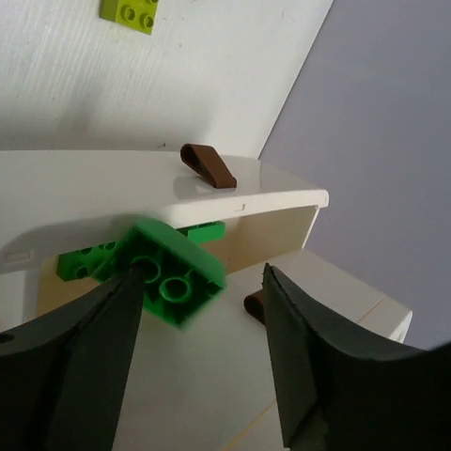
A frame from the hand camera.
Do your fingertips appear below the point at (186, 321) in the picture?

No.

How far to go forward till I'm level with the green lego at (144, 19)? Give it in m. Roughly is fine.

Projected onto the approach axis, the distance from the fingertips to the green lego at (144, 19) comes to 0.19 metres.

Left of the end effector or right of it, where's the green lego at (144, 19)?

Measured against the claw, the green lego at (144, 19) lies left.

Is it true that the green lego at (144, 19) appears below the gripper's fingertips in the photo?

No.

